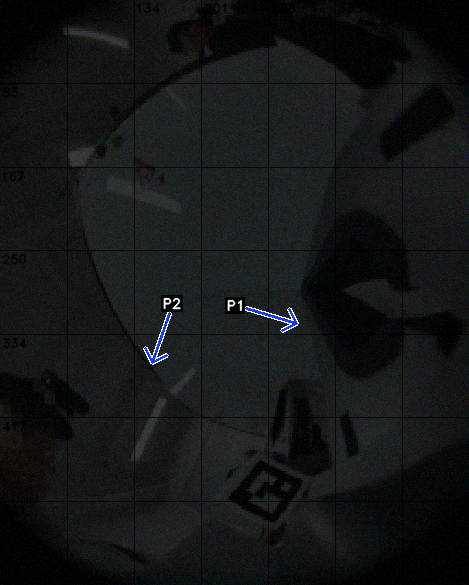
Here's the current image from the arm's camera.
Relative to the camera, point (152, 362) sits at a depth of 0.445 m.
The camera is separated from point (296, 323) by 0.156 m.
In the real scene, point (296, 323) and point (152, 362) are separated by 0.531 m, point to point.
